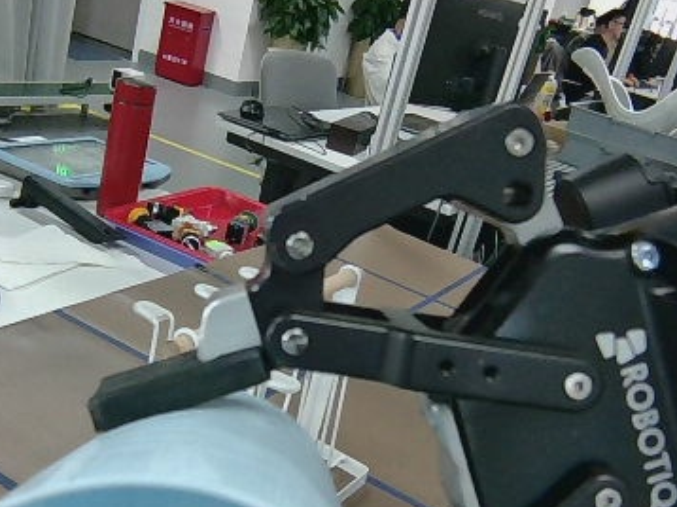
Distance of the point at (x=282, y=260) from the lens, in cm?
Roughly 17.3 cm from the viewpoint.

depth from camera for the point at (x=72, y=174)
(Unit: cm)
Estimated at 145.2 cm.

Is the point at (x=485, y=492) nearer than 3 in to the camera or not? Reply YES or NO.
NO

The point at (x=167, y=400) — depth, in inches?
It's roughly 6.8 in from the lens.

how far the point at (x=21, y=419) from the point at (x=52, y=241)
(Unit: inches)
It comes to 23.0 in.

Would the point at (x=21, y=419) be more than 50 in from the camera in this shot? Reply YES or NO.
NO

